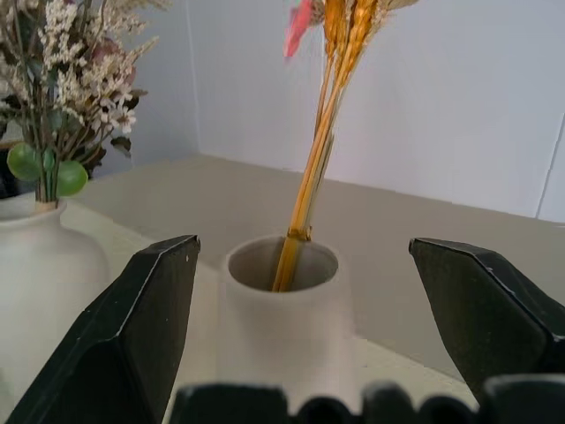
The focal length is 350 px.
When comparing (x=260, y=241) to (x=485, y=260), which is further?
(x=260, y=241)

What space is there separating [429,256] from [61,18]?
22.5cm

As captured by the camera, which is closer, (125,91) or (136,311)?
(136,311)

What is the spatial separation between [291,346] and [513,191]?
0.564 metres

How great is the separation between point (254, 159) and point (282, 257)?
0.711 meters

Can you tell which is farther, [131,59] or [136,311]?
[131,59]

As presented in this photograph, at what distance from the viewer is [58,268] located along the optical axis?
0.210m

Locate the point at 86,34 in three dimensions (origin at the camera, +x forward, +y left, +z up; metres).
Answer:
(0.210, 0.117, 0.108)

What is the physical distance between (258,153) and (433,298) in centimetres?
78.1

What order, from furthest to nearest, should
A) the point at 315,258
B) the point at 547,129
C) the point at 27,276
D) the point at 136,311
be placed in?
the point at 547,129, the point at 27,276, the point at 315,258, the point at 136,311

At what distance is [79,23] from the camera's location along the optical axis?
8.08 inches

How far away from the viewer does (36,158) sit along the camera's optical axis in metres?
0.214

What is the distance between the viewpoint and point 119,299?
0.210 ft

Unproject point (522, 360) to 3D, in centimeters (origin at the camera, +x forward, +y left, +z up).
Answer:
(6.2, -4.4, -2.7)

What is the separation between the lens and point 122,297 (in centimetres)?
6.4

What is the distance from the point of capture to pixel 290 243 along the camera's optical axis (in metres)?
0.174

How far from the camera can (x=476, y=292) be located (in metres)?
0.074

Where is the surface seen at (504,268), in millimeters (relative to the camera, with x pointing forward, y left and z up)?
(71, -46, -12)

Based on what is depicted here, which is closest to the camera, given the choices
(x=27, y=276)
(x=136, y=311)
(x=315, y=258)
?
(x=136, y=311)

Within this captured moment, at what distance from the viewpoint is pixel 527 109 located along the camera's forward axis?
510mm

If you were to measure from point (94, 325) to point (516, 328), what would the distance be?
7.5 centimetres

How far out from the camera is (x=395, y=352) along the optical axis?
0.964ft

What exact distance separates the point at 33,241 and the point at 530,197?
2.105 feet
